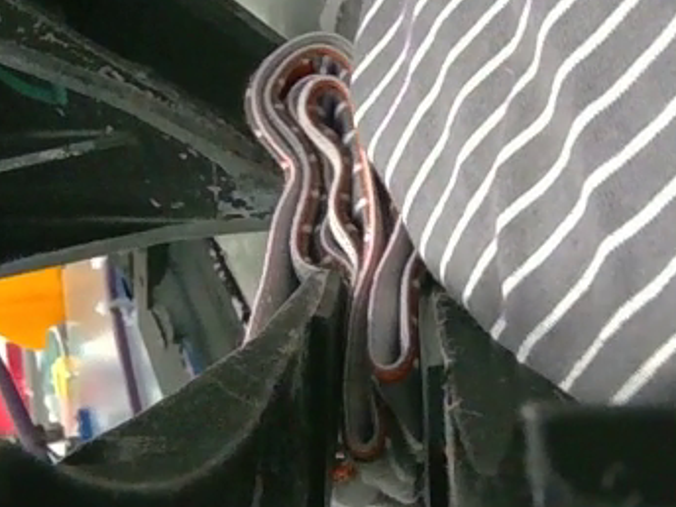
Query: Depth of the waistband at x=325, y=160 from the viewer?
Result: The range from the camera to the waistband at x=325, y=160 is 15.0 centimetres.
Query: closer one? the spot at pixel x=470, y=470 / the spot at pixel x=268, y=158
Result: Measured from the camera, the closer of the spot at pixel x=470, y=470 and the spot at pixel x=268, y=158 is the spot at pixel x=470, y=470.
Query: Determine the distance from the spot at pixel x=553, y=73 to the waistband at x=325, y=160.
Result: The distance from the spot at pixel x=553, y=73 to the waistband at x=325, y=160 is 5.2 centimetres.
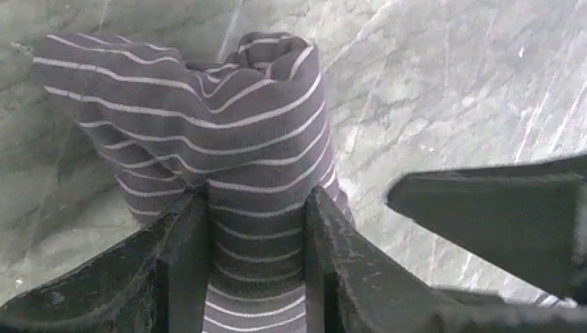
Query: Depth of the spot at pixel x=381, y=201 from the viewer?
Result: The range from the camera to the spot at pixel x=381, y=201 is 25.4 centimetres.
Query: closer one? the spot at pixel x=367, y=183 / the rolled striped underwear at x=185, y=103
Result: Measured from the camera, the closer of the spot at pixel x=367, y=183 and the rolled striped underwear at x=185, y=103 is the rolled striped underwear at x=185, y=103.
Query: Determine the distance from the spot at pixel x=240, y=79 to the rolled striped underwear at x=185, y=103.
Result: The distance from the spot at pixel x=240, y=79 to the rolled striped underwear at x=185, y=103 is 1.4 centimetres.
